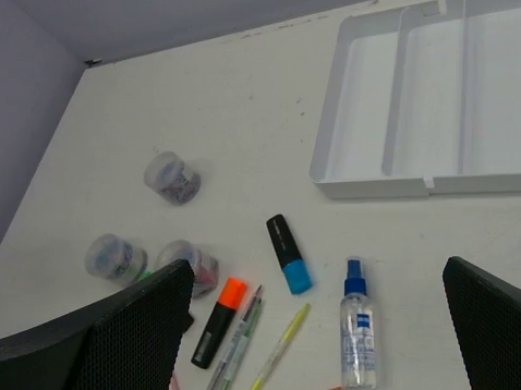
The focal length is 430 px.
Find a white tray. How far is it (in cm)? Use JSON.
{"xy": [518, 88], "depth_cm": 48.5}
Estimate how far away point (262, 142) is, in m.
0.61
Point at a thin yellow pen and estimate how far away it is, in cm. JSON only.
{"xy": [295, 325], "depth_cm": 46.1}
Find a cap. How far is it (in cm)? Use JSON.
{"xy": [234, 288], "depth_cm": 49.9}
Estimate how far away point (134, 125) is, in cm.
75.0
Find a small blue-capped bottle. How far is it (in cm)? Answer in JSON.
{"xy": [359, 352], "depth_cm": 39.9}
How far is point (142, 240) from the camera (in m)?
0.62
